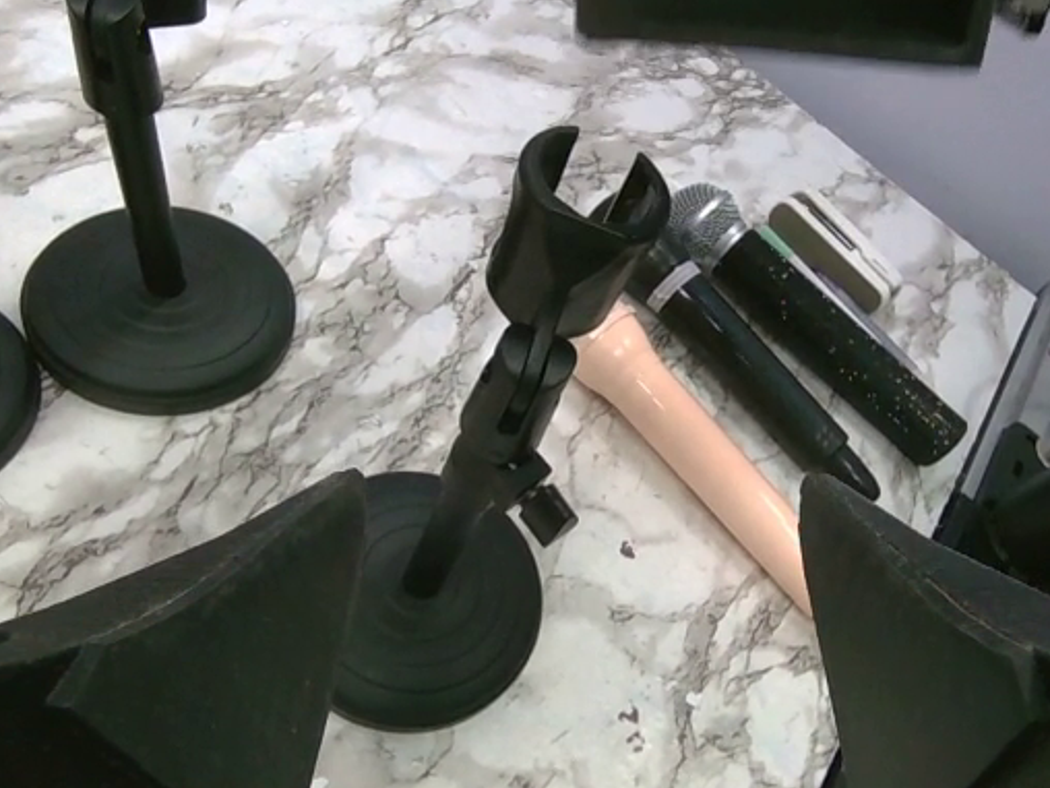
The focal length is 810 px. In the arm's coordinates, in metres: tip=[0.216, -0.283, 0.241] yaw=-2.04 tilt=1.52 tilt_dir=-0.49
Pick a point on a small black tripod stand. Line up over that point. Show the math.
Small black tripod stand: pixel (449, 607)
Spot straight below the gripper: (397, 760)
Error right in the picture ~ 0.009 m
Error up in the picture ~ 0.057 m
Picture right, in the arm's axes = (cos(yaw), sin(yaw)) = (cos(-2.04), sin(-2.04)) = (-0.452, -0.892)
Picture up, in the arm's axes = (-sin(yaw), cos(yaw)) = (0.892, -0.452)
Move = error right * picture right + error up * picture up = 0.009 * (-0.452, -0.892) + 0.057 * (0.892, -0.452) = (0.047, -0.034) m
New position = tip + move = (0.216, -0.283) + (0.047, -0.034) = (0.263, -0.317) m
Distance to move = sqrt(0.047**2 + (-0.034)**2) = 0.058 m
Lined up to begin with (within 0.02 m)? 0.058 >= 0.02, so no
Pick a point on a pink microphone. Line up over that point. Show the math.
Pink microphone: pixel (619, 369)
Spot straight below the gripper: (397, 760)
Error right in the picture ~ 0.077 m
Error up in the picture ~ 0.188 m
Picture right, in the arm's axes = (cos(yaw), sin(yaw)) = (cos(-2.04), sin(-2.04)) = (-0.452, -0.892)
Picture up, in the arm's axes = (-sin(yaw), cos(yaw)) = (0.892, -0.452)
Move = error right * picture right + error up * picture up = 0.077 * (-0.452, -0.892) + 0.188 * (0.892, -0.452) = (0.133, -0.154) m
New position = tip + move = (0.216, -0.283) + (0.133, -0.154) = (0.349, -0.437) m
Distance to move = sqrt(0.133**2 + (-0.154)**2) = 0.203 m
Lined up to begin with (within 0.02 m)? 0.203 >= 0.02, so no
